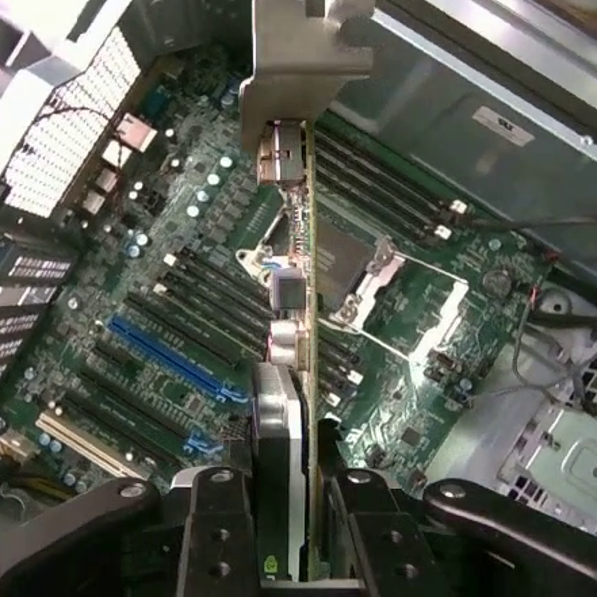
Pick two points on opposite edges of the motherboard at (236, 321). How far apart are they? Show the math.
Actual span ≈ 29.3 cm
Endpoints: (84, 232), (441, 442)
Span in pixels = sqrt((441 - 84)^2 + (442 - 232)^2) = 414 px
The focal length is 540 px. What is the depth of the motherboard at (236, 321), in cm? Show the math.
Distance from the camera = focal length * actual span / span in pixels = 540 * 29.3 / 414 = 38.2 cm
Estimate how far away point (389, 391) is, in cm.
37.4
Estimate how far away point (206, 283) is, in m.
0.371
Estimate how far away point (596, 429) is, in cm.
29.4
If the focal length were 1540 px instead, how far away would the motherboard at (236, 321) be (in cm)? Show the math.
Distance from the camera = focal length * actual span / span in pixels = 1540 * 29.3 / 414 = 109.0 cm
